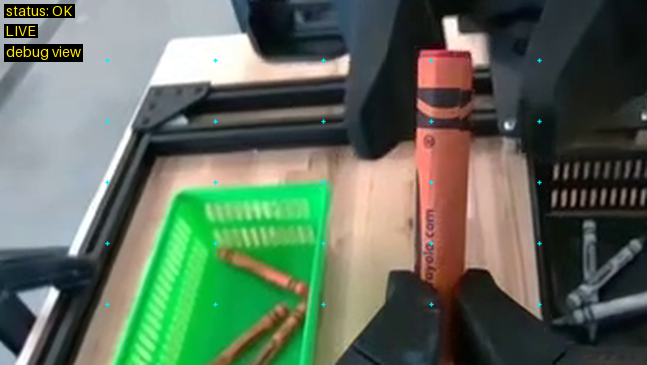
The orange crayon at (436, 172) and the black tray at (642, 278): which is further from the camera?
The black tray
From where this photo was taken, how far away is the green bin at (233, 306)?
17.3 inches
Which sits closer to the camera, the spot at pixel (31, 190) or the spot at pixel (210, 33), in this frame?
The spot at pixel (31, 190)
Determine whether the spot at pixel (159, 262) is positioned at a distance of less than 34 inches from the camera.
Yes
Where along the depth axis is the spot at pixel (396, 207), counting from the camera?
18.8 inches
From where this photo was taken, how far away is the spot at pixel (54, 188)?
76.5 inches
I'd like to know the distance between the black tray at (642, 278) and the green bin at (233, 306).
10.9 inches
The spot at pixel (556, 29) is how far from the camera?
4.2 inches
